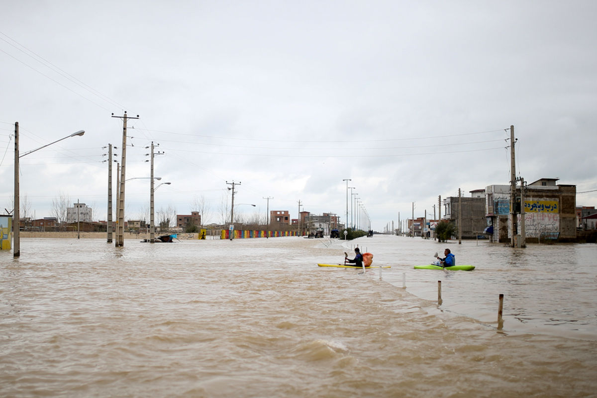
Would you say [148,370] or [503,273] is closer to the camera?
[148,370]

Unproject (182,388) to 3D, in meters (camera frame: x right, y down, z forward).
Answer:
(-1.47, 2.39, 5.57)

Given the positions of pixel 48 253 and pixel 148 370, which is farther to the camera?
pixel 48 253

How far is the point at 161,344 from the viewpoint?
24.9 ft

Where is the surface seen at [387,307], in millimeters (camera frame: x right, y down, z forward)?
(2263, 2771, 11234)

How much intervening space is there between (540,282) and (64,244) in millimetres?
44720

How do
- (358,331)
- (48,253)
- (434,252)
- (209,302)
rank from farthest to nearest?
(434,252)
(48,253)
(209,302)
(358,331)

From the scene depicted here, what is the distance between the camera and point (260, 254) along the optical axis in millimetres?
33312

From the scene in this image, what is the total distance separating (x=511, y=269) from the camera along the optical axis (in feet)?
71.2

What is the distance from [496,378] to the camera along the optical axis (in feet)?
19.7

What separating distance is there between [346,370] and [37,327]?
20.7 ft

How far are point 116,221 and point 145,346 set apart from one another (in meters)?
37.1

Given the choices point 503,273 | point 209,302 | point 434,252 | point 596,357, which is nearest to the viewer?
point 596,357

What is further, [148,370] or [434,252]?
[434,252]

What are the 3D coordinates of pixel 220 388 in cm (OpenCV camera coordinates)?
(-99, 242, 562)

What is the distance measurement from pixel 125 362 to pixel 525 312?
29.7ft

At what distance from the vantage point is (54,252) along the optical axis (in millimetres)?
30641

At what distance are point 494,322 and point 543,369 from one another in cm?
314

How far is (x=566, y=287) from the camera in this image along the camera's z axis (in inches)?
602

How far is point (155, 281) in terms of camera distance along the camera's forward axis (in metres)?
16.1

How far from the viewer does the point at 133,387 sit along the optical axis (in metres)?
5.54

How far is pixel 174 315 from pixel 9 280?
9.17m

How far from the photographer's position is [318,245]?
182 ft
